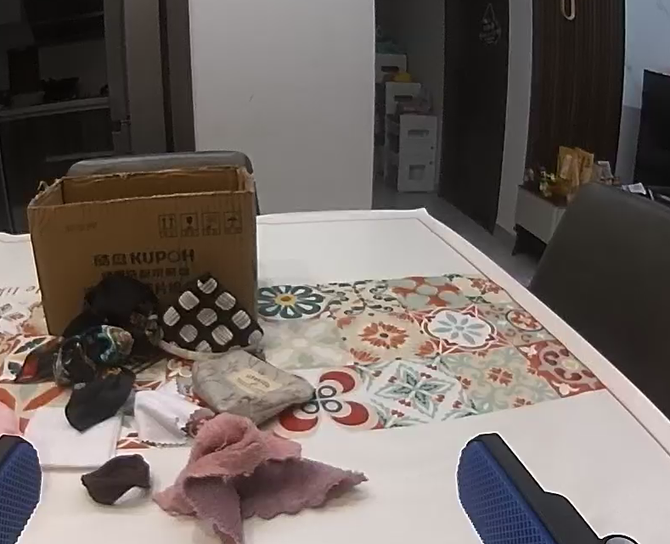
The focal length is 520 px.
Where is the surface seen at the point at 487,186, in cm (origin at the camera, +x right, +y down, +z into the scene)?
(98.9, -54.7, 325.2)

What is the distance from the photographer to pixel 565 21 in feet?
7.89

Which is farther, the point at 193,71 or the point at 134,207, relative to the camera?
the point at 193,71

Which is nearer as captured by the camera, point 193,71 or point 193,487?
point 193,487

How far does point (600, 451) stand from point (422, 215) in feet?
2.10

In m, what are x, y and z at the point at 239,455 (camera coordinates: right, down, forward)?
(-0.058, 0.117, 0.316)

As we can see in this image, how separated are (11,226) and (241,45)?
42.37 inches

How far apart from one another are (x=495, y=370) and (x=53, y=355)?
0.44 metres

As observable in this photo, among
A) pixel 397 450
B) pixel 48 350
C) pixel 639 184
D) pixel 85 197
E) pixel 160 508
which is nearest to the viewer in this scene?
pixel 160 508

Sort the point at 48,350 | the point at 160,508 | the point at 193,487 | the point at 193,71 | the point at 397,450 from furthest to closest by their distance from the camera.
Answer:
the point at 193,71 > the point at 48,350 > the point at 397,450 > the point at 160,508 > the point at 193,487

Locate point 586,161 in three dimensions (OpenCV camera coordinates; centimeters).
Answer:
(130.9, -56.2, 243.8)

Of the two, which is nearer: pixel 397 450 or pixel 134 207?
pixel 397 450

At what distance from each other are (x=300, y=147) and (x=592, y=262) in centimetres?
115.8

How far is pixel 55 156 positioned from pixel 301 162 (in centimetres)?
247.2

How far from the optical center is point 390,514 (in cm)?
33.4

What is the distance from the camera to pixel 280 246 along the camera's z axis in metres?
0.80

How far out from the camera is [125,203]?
47.2 centimetres

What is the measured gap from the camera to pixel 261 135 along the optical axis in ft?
5.41

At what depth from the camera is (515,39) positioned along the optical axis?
104.08 inches

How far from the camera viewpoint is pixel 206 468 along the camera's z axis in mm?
306

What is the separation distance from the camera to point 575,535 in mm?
75

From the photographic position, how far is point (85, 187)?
588 mm

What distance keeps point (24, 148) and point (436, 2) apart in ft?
10.57
